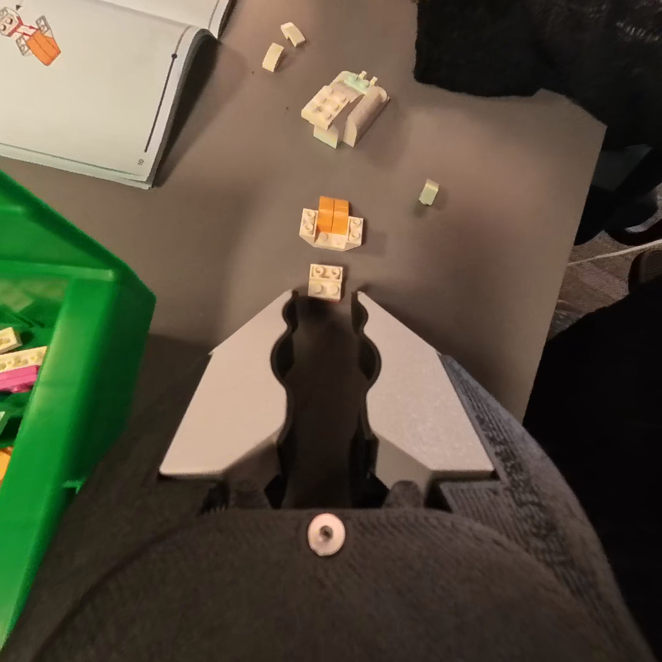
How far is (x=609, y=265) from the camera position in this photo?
1.13 metres

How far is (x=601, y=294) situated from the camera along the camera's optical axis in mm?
1091

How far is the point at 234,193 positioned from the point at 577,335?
10.19 inches

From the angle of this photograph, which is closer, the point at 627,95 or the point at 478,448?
the point at 478,448

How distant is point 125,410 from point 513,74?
30.3 centimetres

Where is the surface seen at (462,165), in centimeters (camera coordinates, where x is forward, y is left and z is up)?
(19.5, -8.4, 10.7)

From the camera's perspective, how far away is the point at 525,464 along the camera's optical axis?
66mm

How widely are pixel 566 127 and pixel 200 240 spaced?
0.26 m

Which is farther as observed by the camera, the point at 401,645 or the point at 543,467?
the point at 543,467

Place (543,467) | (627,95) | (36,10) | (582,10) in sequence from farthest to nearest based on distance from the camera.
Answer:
1. (627,95)
2. (582,10)
3. (36,10)
4. (543,467)

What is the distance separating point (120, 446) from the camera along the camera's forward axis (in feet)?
0.22

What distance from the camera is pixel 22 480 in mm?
78

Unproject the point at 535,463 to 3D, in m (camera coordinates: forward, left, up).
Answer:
(0.066, -0.043, -0.028)

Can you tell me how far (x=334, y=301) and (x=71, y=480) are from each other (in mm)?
116

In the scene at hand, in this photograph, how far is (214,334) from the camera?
0.15m

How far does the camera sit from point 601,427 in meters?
0.17

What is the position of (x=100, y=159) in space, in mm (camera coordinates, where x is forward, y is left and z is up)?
(159, 121, 91)

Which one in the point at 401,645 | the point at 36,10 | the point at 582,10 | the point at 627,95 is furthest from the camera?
the point at 627,95

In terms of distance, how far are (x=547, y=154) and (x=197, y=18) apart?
0.816ft

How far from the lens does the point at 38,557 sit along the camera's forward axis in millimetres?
75

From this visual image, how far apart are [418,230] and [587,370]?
144mm

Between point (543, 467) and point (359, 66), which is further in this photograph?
point (359, 66)

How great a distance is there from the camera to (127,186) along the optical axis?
0.529 ft
